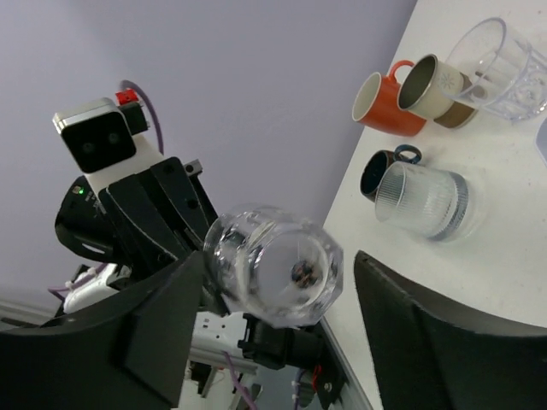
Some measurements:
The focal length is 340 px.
In this image, which is closer: the orange-red mug or the beige cup? Answer: The beige cup.
Tell me how wide the small tumbler at (420, 200) is. A rough figure will do. Answer: Approximately 110 mm.
Depth estimate for the small tumbler at (420, 200), please. A rough figure will do. Answer: Approximately 387 mm.
How far is the small tumbler at (420, 200) located from the orange-red mug at (374, 110)? A rough figure will do. Answer: Approximately 197 mm.
